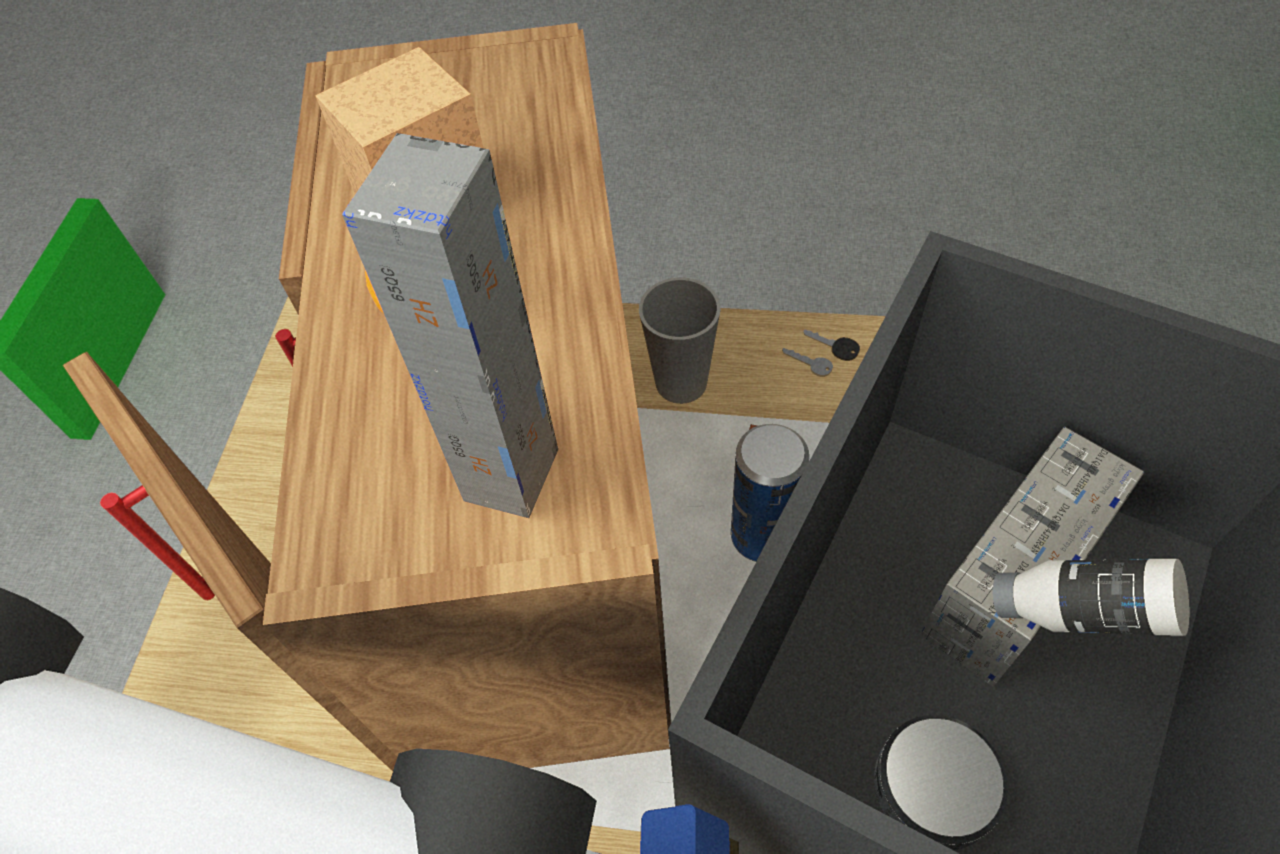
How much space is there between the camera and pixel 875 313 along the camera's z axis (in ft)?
5.772

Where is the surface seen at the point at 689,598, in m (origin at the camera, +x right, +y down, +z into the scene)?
(0.040, 0.139, 0.760)

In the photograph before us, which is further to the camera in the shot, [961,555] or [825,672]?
[961,555]

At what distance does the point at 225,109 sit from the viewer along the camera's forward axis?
2200 mm

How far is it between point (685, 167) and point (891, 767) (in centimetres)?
157.9

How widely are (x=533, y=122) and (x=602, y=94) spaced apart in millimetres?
1634

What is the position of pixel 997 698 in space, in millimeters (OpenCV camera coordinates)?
(267, 203, 700)

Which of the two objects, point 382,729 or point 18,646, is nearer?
point 18,646

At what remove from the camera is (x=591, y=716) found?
1.992ft

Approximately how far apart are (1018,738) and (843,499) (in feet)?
0.696

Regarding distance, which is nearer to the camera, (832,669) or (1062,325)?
(1062,325)

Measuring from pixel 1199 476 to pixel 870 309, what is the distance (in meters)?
1.092

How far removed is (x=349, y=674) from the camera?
498 mm

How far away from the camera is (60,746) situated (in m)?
0.312

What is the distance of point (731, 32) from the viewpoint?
2.266 meters

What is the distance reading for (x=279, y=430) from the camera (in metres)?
0.875

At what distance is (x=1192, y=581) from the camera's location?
2.438ft
